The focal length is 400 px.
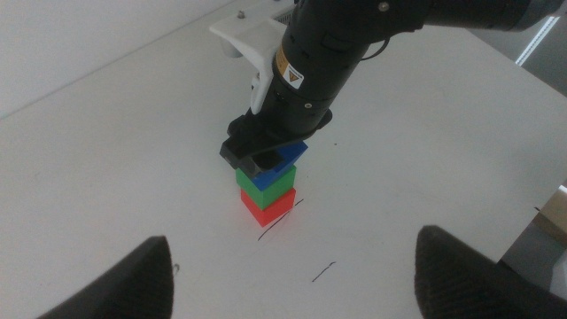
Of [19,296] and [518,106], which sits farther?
[518,106]

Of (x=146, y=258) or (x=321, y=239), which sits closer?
(x=146, y=258)

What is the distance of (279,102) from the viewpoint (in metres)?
0.309

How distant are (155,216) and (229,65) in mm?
286

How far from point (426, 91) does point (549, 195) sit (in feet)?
0.763

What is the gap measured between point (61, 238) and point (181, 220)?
5.76 inches

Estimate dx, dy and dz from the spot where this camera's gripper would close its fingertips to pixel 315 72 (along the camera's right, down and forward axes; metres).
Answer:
(0.015, -0.088, 0.150)

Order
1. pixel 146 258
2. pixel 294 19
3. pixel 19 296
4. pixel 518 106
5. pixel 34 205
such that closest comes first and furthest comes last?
1. pixel 146 258
2. pixel 294 19
3. pixel 19 296
4. pixel 34 205
5. pixel 518 106

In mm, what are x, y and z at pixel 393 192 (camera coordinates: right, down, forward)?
(146, 43, 553)

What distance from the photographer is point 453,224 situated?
0.531m

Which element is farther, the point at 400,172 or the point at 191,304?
the point at 400,172

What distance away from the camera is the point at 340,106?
2.076 feet

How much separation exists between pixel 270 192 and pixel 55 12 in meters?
0.387

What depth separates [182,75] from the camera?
65.4 centimetres

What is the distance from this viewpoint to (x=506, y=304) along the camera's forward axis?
0.075 m

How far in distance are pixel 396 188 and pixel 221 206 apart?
0.790 ft

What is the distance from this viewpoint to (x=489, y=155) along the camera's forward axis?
0.592m

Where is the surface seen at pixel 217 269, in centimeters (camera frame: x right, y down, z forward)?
(-8.6, 13.2, 48.8)

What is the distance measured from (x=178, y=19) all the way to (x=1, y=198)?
38.0cm

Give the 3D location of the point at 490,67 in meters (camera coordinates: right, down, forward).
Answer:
(0.347, -0.161, 0.691)

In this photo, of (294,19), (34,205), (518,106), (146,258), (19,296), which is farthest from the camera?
(518,106)

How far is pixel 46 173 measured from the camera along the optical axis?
55.1cm

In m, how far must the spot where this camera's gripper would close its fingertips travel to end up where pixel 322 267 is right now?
0.391

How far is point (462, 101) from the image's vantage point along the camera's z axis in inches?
25.49

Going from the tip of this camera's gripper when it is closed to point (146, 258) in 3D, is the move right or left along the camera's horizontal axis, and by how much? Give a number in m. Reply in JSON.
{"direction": "left", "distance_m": 0.039}

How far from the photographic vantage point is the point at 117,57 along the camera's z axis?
65.4 centimetres

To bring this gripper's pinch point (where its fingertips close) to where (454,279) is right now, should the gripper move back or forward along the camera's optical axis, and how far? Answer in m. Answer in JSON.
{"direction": "back", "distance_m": 0.025}
